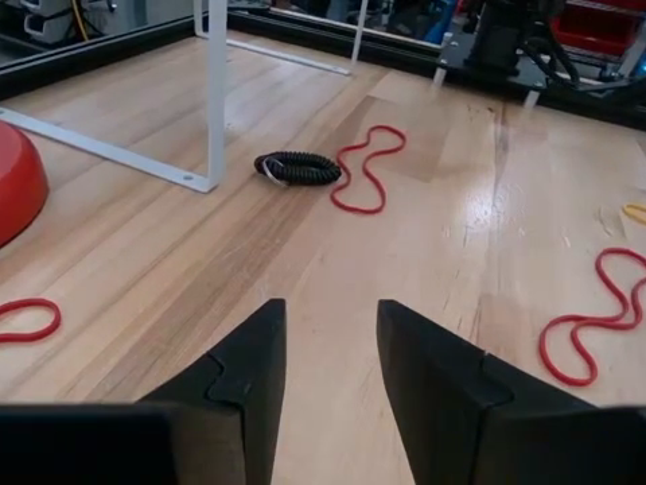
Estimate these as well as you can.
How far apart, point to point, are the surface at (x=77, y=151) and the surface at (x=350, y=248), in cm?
20.3

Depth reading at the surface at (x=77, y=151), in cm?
29.4

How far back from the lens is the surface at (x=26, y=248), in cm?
21.4

